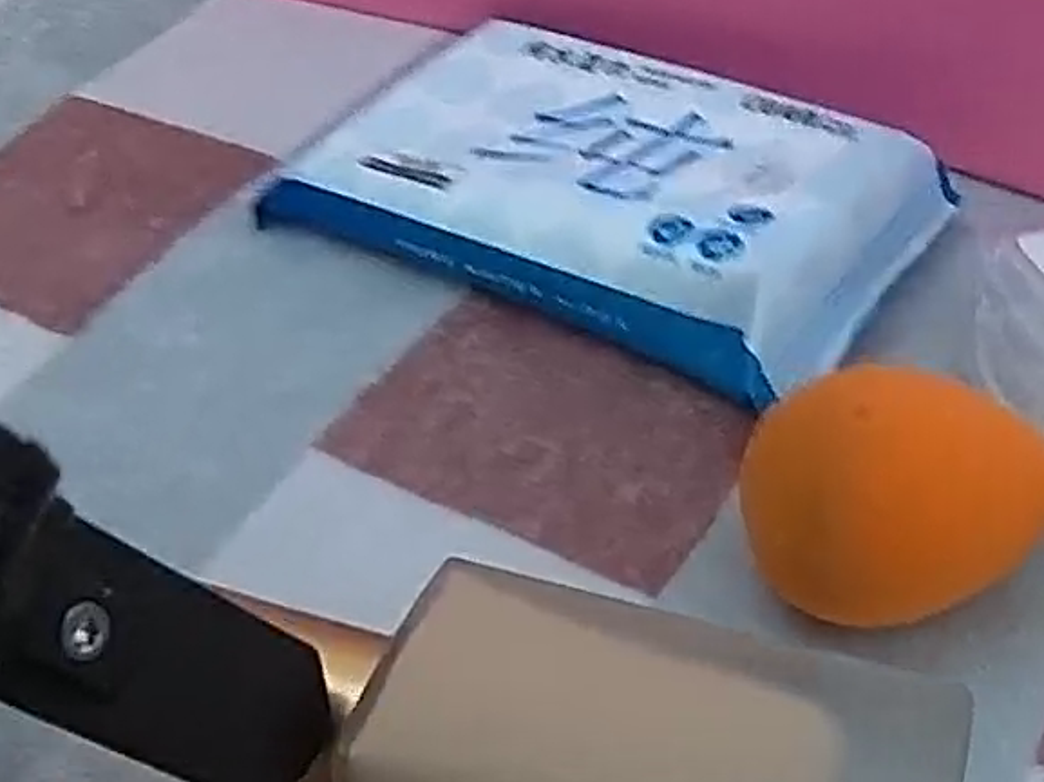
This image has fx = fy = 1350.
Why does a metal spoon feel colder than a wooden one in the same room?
Metal conducts heat away from your hand faster than wood does.
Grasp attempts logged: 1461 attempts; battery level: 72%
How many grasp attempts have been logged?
1461 grasp attempts have been logged.
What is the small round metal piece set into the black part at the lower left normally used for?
Fastening parts together
What's the distance from my viewpoint to the item at (900, 491)? Answer in inches.
The distance from the camera to the item at (900, 491) comes out to 7.4 in.
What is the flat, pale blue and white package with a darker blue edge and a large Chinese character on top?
A pack of wipes
Does the item at (900, 491) have a width larger than 0.87 in?
yes
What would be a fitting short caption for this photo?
Gripper over a checked tabletop
